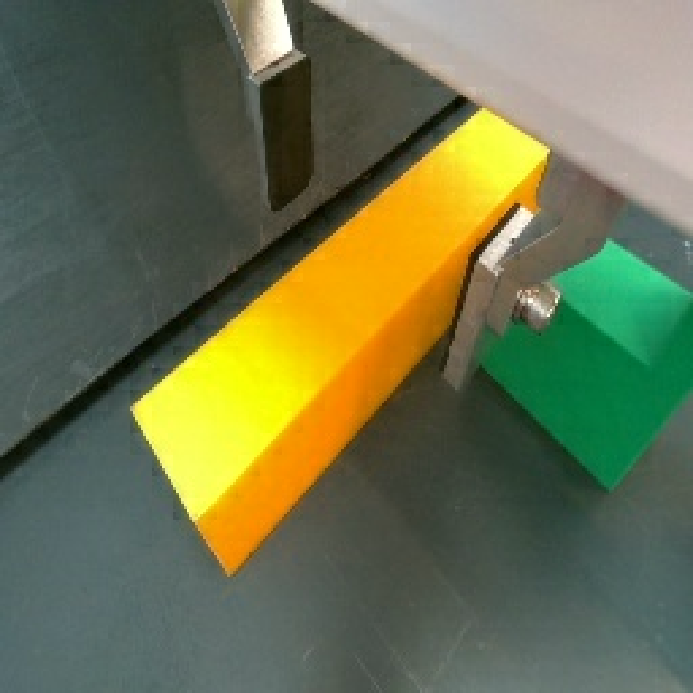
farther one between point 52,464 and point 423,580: point 52,464
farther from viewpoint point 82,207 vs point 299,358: point 82,207
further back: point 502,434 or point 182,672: point 502,434
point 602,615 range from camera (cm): 12.8
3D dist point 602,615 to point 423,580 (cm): 5.4
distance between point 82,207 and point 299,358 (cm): 10.3
